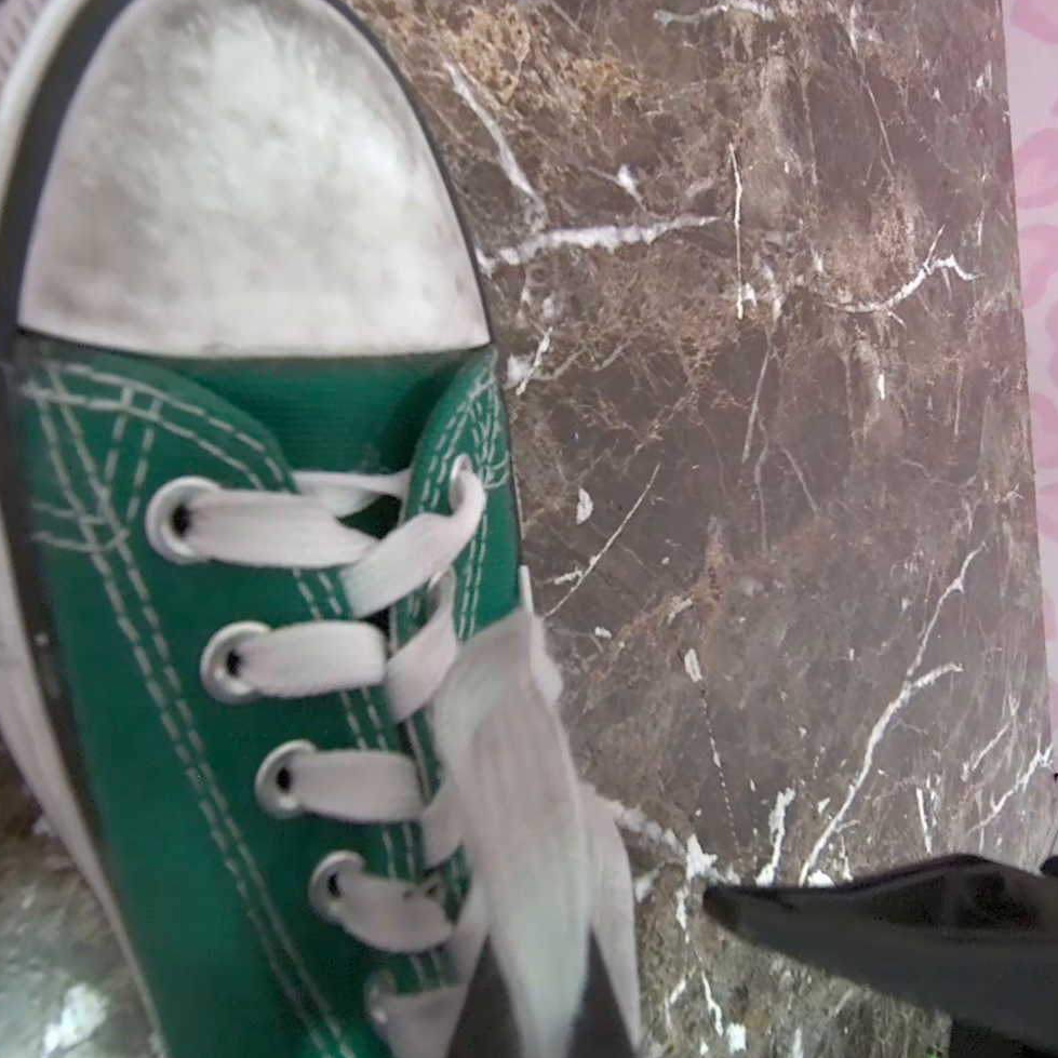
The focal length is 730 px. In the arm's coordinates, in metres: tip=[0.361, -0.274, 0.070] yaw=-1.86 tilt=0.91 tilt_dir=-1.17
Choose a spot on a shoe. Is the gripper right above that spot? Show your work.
Shoe: at (204, 405)
Where the gripper would land: (453, 899)
Error right in the image ≈ -0.035 m
Error up in the image ≈ 0.063 m
Image right, in the arm's axes = (cos(yaw), sin(yaw)) = (cos(-1.86), sin(-1.86)) = (-0.285, -0.958)
Image up, in the arm's axes = (-sin(yaw), cos(yaw)) = (0.958, -0.285)
Move = error right · image right + error up · image up = -0.035 · (-0.285, -0.958) + 0.063 · (0.958, -0.285) = (0.070, 0.016) m
New position = tip + move = (0.361, -0.274) + (0.070, 0.016) = (0.431, -0.258) m
Length of the move = √(0.070² + 0.016²) = 0.072 m
Lined up (within 0.02 m)? 0.072 ≥ 0.02, so no
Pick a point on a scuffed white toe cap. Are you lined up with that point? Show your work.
Scuffed white toe cap: at (248, 222)
Where the gripper would land: (453, 899)
Error right in the image ≈ -0.030 m
Error up in the image ≈ 0.085 m
Image right, in the arm's axes = (cos(yaw), sin(yaw)) = (cos(-1.86), sin(-1.86)) = (-0.285, -0.958)
Image up, in the arm's axes = (-sin(yaw), cos(yaw)) = (0.958, -0.285)
Move = error right · image right + error up · image up = -0.030 · (-0.285, -0.958) + 0.085 · (0.958, -0.285) = (0.090, 0.005) m
New position = tip + move = (0.361, -0.274) + (0.090, 0.005) = (0.451, -0.269) m
Length of the move = √(0.090² + 0.005²) = 0.090 m
Lined up (within 0.02 m)? 0.090 ≥ 0.02, so no
